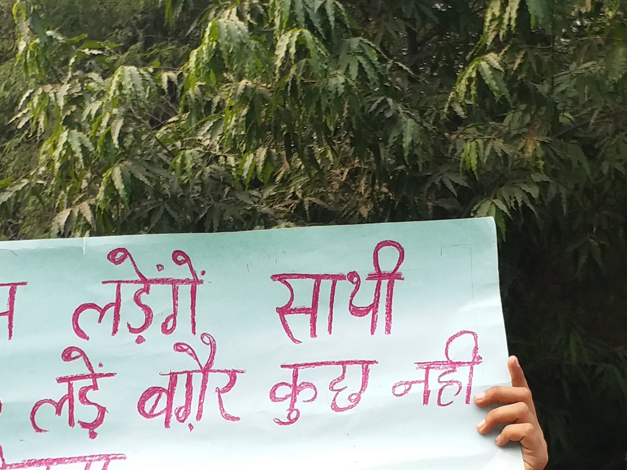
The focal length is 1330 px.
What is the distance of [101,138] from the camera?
20.5 feet

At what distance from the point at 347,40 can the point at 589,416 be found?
3515mm

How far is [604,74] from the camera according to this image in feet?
21.6

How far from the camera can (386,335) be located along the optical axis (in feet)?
7.87

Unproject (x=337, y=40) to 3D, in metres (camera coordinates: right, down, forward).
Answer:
(0.12, -0.94, 6.49)

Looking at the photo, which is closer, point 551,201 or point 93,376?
point 93,376

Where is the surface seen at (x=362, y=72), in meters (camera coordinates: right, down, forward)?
(0.24, -0.79, 6.55)

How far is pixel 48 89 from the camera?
6743 mm

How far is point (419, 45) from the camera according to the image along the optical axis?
7581 mm

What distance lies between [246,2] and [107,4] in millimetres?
3840

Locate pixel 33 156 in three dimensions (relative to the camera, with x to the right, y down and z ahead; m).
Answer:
(-1.84, -0.51, 8.90)

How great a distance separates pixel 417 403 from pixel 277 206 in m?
4.54

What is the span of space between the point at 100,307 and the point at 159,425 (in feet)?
0.83

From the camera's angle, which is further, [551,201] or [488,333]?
[551,201]

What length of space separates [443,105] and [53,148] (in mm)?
1973

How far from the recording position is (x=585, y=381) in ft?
25.3

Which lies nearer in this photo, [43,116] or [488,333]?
[488,333]

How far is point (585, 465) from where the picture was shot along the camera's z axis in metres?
8.58

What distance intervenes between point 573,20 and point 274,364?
16.2 feet

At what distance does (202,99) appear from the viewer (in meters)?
7.06

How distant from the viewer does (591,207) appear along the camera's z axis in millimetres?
7514
